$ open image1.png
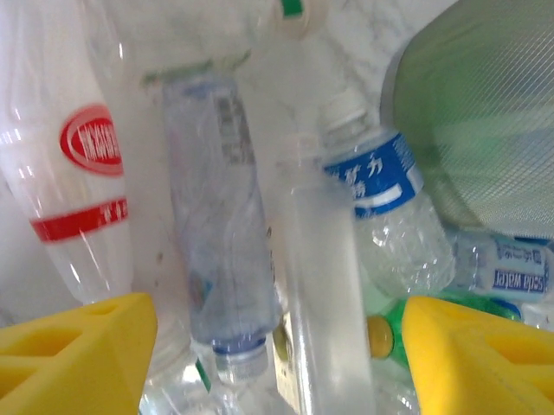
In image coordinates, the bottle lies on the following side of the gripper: right.
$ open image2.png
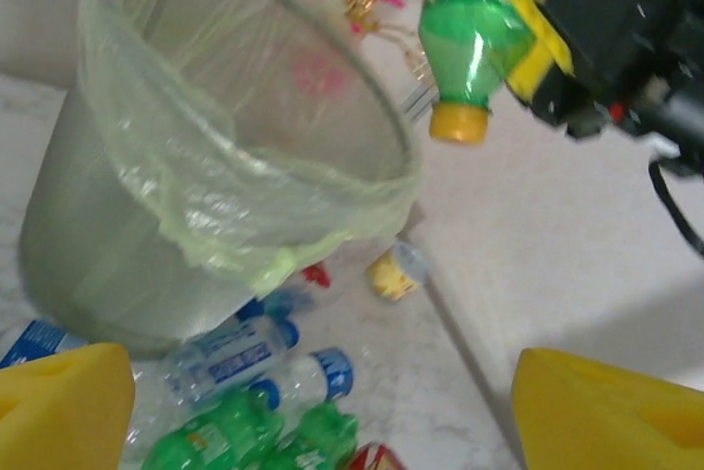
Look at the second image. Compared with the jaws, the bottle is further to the left in the image.
